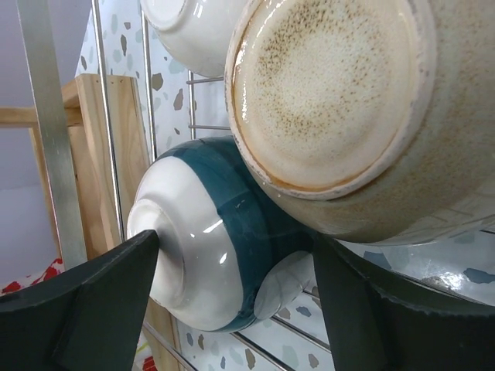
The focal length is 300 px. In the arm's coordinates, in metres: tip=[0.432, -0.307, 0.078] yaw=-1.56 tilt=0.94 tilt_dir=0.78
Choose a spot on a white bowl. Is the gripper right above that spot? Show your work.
White bowl: pixel (193, 28)
Going straight down, the gripper lands at: (235, 237)
Offset right in the image ≈ -0.028 m
Offset up in the image ≈ 0.099 m
Image right, in the arm's axes = (cos(yaw), sin(yaw)) = (cos(-1.56), sin(-1.56)) = (0.011, -1.000)
Image up, in the arm's axes = (-sin(yaw), cos(yaw)) = (1.000, 0.011)
Move = offset right × image right + offset up × image up = -0.028 × (0.011, -1.000) + 0.099 × (1.000, 0.011) = (0.099, 0.029) m
Goal = tip + move = (0.432, -0.307) + (0.099, 0.029) = (0.531, -0.278) m
Length of the move = √(0.099² + 0.029²) = 0.103 m
Lined up (within 0.02 m)? 0.103 ≥ 0.02, so no
